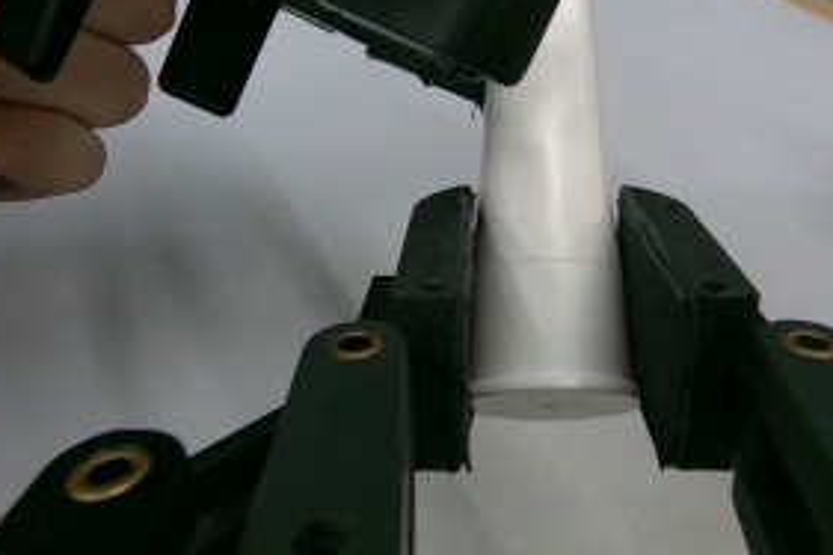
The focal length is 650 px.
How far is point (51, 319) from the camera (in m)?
0.188
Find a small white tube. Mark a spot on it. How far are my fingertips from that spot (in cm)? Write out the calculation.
Where the fingertips would meet: at (541, 248), depth ≈ 11.2 cm
Small white tube: at (549, 369), depth ≈ 7.6 cm
Forward = object depth − fingertip depth = 7.6 − 11.2 = -3.6 cm
Right of the fingertips ≈ -0.2 cm
Down from the fingertips ≈ 1.2 cm
Straight-line distance = √(forward² + right² + down²) = √((-3.6)² + (-0.2)² + 1.2²) = 3.8 cm
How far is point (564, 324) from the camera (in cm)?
7.9
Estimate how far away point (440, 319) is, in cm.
6.7
